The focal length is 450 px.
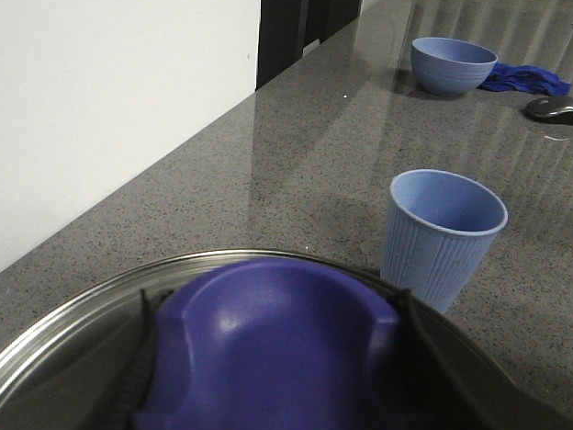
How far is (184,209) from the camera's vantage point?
459 mm

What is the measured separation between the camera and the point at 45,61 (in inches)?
13.61

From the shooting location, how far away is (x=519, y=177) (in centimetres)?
57.3

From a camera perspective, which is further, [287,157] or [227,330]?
[287,157]

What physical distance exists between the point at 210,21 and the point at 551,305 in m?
0.469

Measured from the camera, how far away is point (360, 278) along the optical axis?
0.743 feet

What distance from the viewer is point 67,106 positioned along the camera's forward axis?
380 mm

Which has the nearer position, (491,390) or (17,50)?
(491,390)

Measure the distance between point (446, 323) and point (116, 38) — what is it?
0.401 meters

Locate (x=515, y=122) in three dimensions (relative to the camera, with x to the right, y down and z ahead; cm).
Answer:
(36.0, -14.5, 71.0)

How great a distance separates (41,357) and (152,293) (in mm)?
46

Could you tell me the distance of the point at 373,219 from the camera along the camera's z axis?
18.72 inches

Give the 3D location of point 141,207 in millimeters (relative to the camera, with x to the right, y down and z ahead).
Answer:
(-146, -8, 454)

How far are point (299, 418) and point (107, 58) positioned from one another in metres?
0.399

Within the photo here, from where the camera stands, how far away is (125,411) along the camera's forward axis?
7.2cm

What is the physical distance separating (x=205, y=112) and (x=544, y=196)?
17.08 inches

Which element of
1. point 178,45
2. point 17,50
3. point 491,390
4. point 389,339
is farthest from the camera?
point 178,45

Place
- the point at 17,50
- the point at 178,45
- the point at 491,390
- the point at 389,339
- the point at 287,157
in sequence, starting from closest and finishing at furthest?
the point at 491,390 < the point at 389,339 < the point at 17,50 < the point at 178,45 < the point at 287,157

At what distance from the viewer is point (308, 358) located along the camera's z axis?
96 millimetres

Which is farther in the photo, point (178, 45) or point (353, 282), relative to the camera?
point (178, 45)

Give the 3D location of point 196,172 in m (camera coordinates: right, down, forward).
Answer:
(-0.103, -0.049, 0.515)

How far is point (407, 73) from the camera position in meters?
0.861

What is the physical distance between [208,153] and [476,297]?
0.334m
